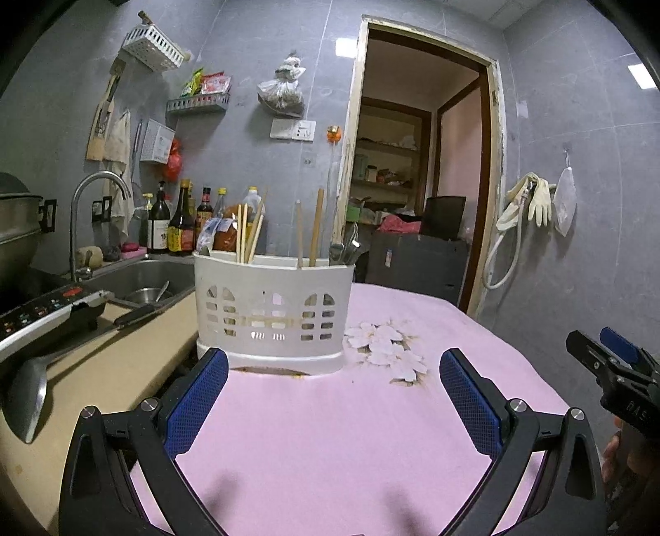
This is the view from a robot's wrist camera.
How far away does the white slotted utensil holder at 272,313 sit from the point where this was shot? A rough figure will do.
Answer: I'd say 26 cm.
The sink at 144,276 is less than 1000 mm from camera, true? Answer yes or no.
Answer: Yes
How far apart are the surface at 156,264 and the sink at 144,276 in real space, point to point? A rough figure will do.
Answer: Just about 6 cm.
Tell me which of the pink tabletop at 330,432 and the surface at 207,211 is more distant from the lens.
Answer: It's the surface at 207,211.
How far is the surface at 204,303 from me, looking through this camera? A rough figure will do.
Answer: It's roughly 26 cm from the lens.
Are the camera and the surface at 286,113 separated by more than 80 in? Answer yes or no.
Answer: No
